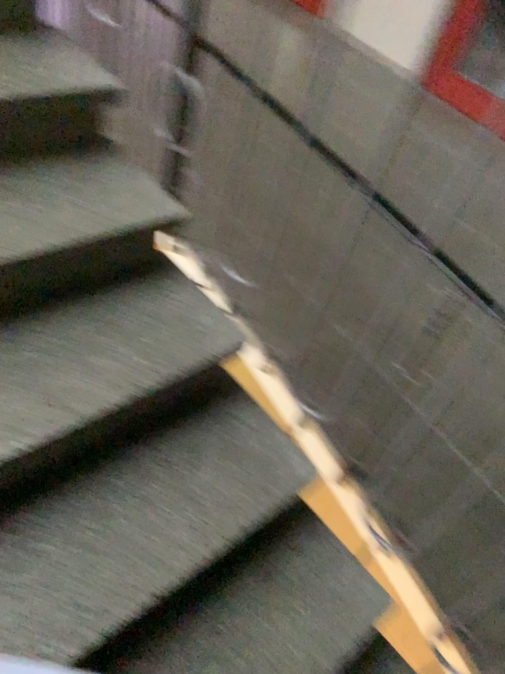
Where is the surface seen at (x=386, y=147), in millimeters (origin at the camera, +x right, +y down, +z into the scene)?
(972, -1312, 3998)

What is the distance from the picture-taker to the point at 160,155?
315cm

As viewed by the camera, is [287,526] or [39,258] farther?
[287,526]

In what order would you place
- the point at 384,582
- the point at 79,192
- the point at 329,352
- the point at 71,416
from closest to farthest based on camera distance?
the point at 71,416 → the point at 79,192 → the point at 384,582 → the point at 329,352

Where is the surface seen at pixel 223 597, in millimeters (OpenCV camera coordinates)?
(-59, 563, 1170)

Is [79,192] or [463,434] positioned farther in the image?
[463,434]

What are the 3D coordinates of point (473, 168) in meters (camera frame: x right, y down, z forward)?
(1.63, -1.18, 4.08)

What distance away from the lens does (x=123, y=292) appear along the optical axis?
1.28 metres

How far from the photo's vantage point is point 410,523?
6.29 feet

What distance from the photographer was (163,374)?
1182mm

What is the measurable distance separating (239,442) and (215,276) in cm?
137

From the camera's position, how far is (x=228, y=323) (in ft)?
4.37

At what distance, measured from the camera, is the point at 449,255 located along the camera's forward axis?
3.18 metres

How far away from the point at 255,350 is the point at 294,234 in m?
0.86

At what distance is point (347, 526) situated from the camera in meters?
1.32

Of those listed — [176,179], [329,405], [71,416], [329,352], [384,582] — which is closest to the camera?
[71,416]

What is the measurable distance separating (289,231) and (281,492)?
191 centimetres

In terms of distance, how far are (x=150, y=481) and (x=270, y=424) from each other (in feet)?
1.14

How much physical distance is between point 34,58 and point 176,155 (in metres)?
1.94

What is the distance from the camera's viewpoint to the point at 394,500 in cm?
196

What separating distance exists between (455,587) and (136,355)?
1.32m

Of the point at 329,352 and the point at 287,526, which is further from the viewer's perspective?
the point at 329,352

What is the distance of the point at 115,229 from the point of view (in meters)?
1.23
